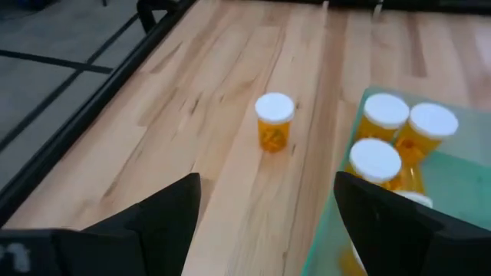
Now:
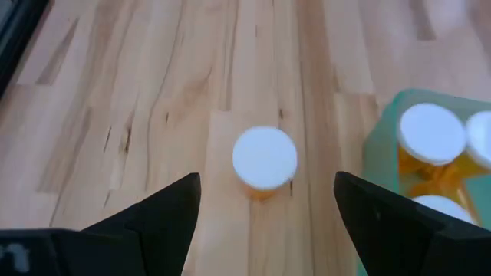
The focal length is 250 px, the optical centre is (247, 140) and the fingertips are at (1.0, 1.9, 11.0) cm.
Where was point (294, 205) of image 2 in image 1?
[292, 161]
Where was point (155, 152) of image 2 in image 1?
[209, 116]
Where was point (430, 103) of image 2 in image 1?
[386, 94]
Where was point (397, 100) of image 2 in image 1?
[365, 91]
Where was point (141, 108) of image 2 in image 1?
[207, 91]
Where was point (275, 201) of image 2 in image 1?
[280, 155]
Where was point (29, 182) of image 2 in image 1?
[133, 120]
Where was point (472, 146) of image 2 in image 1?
[412, 119]
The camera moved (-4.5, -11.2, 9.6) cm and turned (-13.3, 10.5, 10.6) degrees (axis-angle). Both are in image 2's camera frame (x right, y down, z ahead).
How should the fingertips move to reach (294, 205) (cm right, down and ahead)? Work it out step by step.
Same point in image 1: (292, 161)
Lens distortion: small
With the camera's turn undone = (292, 161) rotated by (13.3, -10.5, -10.6) degrees = (244, 99)
Shift in y = 99 - 205 = -106 px
Pixels from centre = 99 - 140 = -41 px
Depth = (focal length × move down - pixels from centre × move ahead) / shift = (250 × (-11.2) - (-41) × 9.6) / (-106) = (-2800 - (-393.6)) / (-106) = -2406.4 / (-106) = 22.7 cm
Right of the camera = (x - centre x) × depth / focal length = (294 - 247) × 22.7 / 250 = 4.3 cm
Down from the camera = (y - centre y) × depth / focal length = (205 - 140) × 22.7 / 250 = 5.9 cm
From the fingertips = (right, down, depth) - fingertips = (4.3, 5.9, 22.7) - (1.0, 1.9, 11.0) = (3.3, 4.0, 11.7) cm
Between the fingers? no
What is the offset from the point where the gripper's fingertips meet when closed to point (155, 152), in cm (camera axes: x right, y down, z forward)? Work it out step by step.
Same point in image 1: (209, 116)
Lens distortion: small
With the camera's turn undone = (209, 116) rotated by (13.3, -10.5, -10.6) degrees = (147, 65)
Shift in y = 65 - 152 = -87 px
Pixels from centre = 65 - 140 = -75 px
Depth = (focal length × move down - pixels from centre × move ahead) / shift = (250 × (-11.2) - (-75) × 9.6) / (-87) = (-2800 - (-720)) / (-87) = -2080 / (-87) = 23.9 cm
Right of the camera = (x - centre x) × depth / focal length = (155 - 247) × 23.9 / 250 = -8.8 cm
Down from the camera = (y - centre y) × depth / focal length = (152 - 140) × 23.9 / 250 = 1.1 cm
From the fingertips = (right, down, depth) - fingertips = (-8.8, 1.1, 23.9) - (1.0, 1.9, 11.0) = (-9.8, -0.8, 12.9) cm
Between the fingers? no
